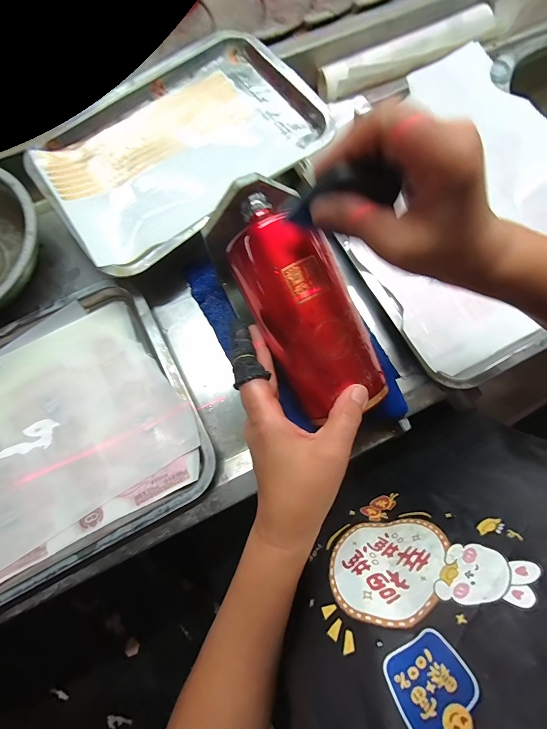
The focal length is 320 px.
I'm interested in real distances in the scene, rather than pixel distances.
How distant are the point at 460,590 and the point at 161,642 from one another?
0.72 meters

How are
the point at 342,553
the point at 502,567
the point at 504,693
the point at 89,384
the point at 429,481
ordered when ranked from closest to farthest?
1. the point at 504,693
2. the point at 502,567
3. the point at 342,553
4. the point at 429,481
5. the point at 89,384

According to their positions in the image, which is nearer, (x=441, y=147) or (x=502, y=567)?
(x=441, y=147)

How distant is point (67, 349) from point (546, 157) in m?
0.61

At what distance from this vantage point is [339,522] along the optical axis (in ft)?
0.90

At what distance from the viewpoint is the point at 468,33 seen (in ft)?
1.48

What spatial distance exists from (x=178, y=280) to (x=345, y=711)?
0.38 m

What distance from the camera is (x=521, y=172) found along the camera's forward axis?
40.4 centimetres

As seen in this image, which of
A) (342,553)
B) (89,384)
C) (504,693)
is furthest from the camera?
(89,384)

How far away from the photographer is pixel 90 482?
320mm

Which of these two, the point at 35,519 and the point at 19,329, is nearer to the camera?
the point at 35,519

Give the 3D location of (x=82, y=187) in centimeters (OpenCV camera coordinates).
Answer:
(-20.9, -19.3, 34.6)

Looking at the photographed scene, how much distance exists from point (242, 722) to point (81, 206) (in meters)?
0.46

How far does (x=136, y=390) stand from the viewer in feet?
1.13

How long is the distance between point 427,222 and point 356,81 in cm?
39.5

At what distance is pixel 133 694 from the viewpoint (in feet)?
2.01

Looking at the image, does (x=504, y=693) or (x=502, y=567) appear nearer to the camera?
(x=504, y=693)

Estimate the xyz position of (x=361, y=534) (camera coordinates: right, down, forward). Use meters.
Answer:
(0.070, 0.135, 0.252)

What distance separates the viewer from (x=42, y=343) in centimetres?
35.1

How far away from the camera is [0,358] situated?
0.34 meters

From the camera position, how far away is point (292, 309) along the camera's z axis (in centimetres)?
24.1

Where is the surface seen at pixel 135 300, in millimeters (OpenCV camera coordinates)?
(-152, -71, 349)

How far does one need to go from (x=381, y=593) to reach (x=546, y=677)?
0.09 meters
